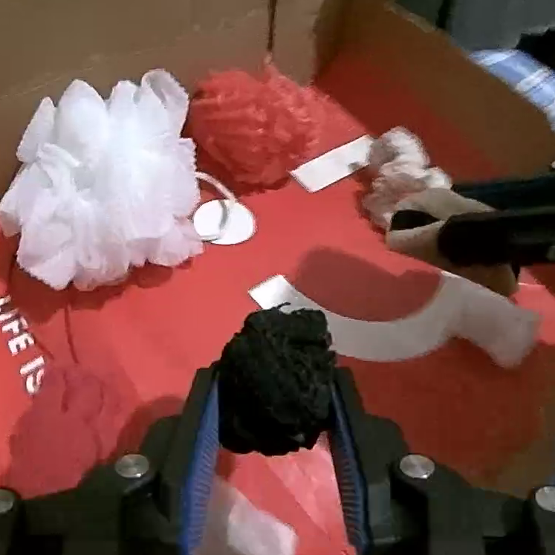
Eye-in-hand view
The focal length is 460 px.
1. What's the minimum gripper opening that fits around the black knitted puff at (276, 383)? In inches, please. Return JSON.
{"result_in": 1.2}
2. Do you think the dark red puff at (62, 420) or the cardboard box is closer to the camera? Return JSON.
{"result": "dark red puff"}
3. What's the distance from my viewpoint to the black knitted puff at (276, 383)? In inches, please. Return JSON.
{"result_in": 4.1}
